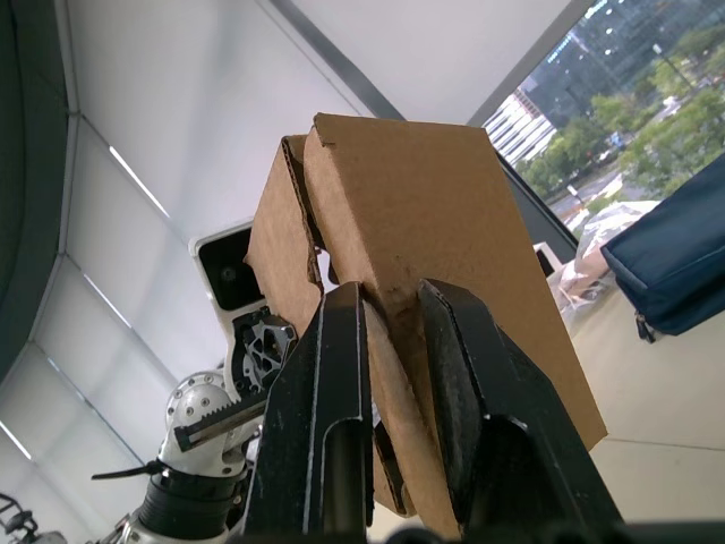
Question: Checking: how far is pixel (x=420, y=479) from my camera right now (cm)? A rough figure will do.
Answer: 10 cm.

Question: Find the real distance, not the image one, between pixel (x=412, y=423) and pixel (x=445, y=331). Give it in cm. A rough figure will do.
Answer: 3 cm.

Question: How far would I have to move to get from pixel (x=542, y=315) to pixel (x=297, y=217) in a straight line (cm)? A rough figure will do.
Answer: 8 cm.

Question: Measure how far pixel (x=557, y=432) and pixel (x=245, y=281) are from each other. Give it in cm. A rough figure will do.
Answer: 19 cm.

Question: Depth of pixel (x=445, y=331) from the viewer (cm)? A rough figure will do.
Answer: 8 cm.

